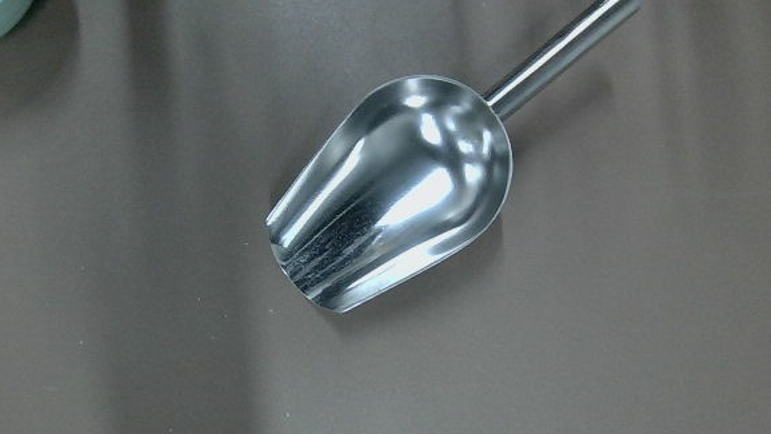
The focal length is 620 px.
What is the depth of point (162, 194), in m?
0.37
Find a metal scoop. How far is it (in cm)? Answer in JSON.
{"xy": [392, 192], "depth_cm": 34.2}
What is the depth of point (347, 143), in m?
0.34
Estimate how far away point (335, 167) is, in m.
0.34
